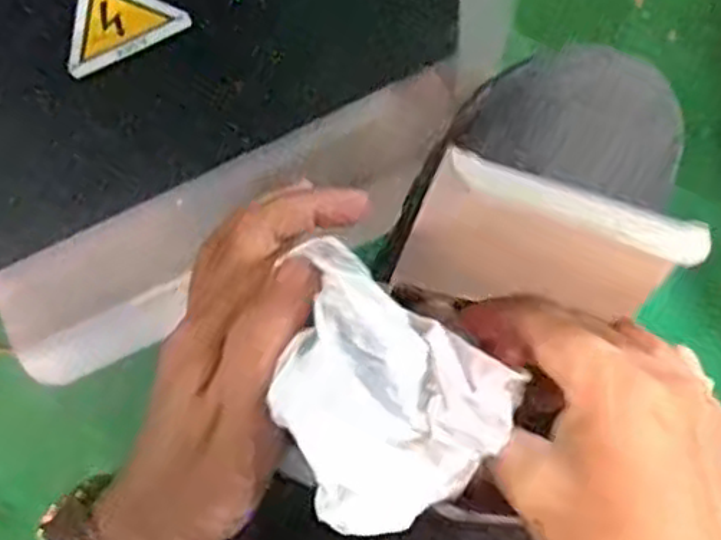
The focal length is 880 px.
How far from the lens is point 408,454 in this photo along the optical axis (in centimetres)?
33.2

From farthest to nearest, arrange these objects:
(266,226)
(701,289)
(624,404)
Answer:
(701,289), (266,226), (624,404)

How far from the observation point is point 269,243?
14.75 inches

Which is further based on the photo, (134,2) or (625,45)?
(625,45)

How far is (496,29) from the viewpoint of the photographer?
91.4 cm

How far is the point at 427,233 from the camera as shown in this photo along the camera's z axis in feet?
1.173

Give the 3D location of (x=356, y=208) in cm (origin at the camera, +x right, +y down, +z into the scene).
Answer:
(-0.2, -2.8, 40.6)

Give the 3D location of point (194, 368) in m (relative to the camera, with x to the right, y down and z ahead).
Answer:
(-0.062, 0.037, 0.330)

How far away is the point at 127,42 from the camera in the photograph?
0.687 m

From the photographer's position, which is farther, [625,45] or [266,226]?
[625,45]

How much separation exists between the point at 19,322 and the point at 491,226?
801 millimetres

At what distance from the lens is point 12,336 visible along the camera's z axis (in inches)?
40.29

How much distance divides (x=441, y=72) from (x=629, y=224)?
71.4 centimetres

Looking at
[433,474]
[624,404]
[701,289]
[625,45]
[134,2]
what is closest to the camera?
[624,404]

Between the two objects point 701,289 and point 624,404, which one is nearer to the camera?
point 624,404

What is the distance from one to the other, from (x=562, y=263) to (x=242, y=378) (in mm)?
134

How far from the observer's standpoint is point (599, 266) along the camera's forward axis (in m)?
0.348

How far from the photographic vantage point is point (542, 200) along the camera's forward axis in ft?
1.054

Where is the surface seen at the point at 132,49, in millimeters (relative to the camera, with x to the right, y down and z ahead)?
(-177, -171, 697)

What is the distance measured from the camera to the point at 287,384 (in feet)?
1.023

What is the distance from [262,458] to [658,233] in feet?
0.544

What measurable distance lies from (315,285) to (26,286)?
747 millimetres
